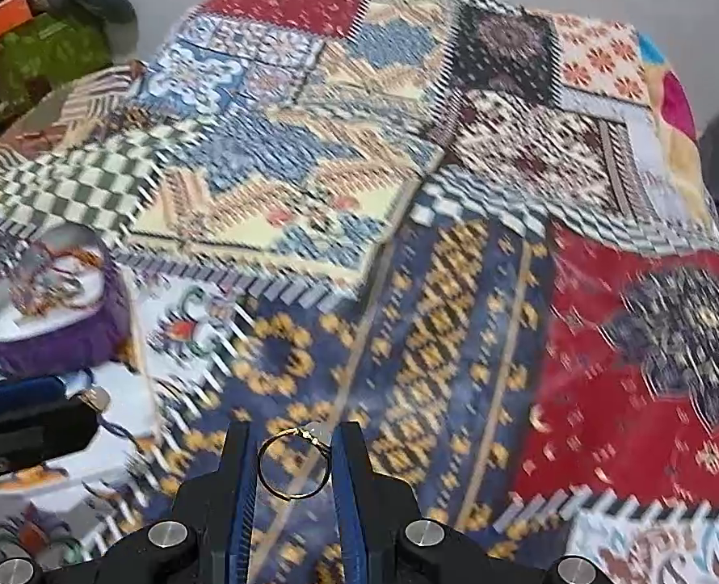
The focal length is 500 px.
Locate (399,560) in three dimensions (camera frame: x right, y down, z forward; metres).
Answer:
(0.008, 0.044, 0.075)

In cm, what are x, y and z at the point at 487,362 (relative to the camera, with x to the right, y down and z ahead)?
(6.2, 3.3, 23.3)

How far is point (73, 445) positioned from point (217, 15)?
0.68 m

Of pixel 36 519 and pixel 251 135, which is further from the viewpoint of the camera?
pixel 251 135

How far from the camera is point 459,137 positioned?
51.2cm

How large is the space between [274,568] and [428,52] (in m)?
0.61

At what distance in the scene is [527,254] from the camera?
252 mm

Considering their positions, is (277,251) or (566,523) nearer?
(566,523)

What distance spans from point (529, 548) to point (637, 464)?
0.05 m

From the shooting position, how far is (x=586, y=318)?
0.23 metres

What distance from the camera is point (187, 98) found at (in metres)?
0.56

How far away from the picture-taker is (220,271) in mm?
274

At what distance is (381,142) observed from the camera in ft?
1.32

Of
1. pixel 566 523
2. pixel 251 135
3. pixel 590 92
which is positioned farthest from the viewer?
pixel 590 92

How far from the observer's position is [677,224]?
36.8 cm

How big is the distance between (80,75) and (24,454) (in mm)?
1782

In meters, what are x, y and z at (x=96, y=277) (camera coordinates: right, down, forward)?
(-0.152, -0.010, 0.261)

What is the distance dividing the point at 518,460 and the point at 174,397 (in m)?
0.17

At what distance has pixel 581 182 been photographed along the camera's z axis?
1.459 feet

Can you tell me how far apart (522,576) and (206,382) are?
0.20 metres

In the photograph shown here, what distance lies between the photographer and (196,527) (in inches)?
3.04

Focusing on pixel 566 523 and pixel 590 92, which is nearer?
pixel 566 523

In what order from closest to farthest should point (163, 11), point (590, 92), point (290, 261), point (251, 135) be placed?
1. point (290, 261)
2. point (251, 135)
3. point (590, 92)
4. point (163, 11)
